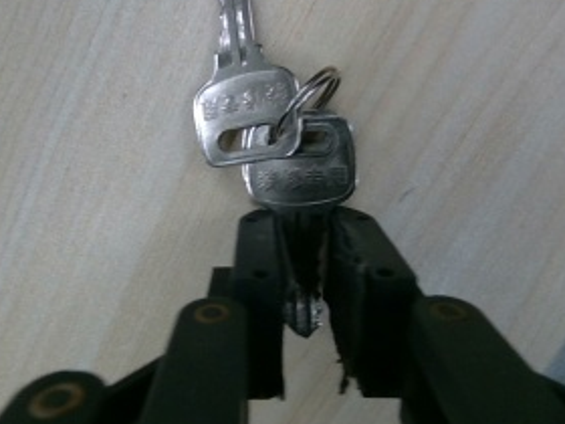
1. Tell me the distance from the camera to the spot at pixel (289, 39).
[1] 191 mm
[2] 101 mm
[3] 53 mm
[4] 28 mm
[2] 101 mm
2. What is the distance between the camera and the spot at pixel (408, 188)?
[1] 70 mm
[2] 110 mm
[2] 110 mm
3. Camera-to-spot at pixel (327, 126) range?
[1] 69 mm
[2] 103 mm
[2] 103 mm
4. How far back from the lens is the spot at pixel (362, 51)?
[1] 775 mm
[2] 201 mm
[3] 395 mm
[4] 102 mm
[4] 102 mm
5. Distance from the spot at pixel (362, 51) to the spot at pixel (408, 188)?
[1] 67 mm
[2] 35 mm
[2] 35 mm
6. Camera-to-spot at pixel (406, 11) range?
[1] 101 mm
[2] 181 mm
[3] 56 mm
[1] 101 mm
